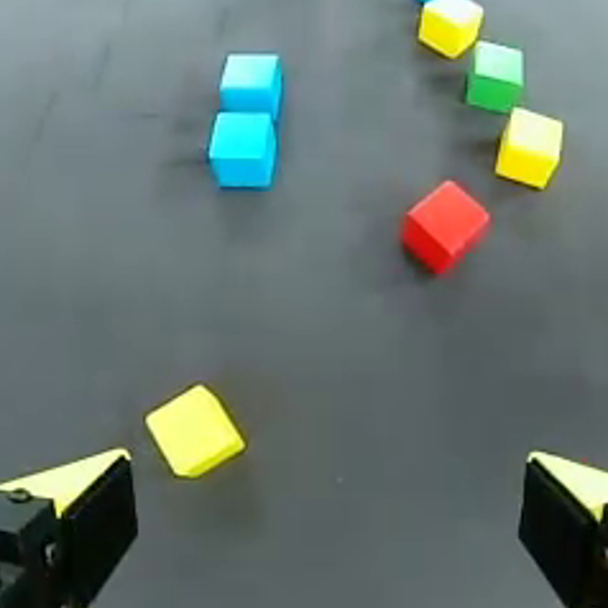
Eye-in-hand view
Q1. How wide must the gripper open to fit around the blue cube at (241,136)?
A: 3.4 cm B: 2.1 cm
A1. A

Q2. How far away from the viewer does the blue cube at (241,136) sit?
A: 40.6 cm B: 28.1 cm
A2. B

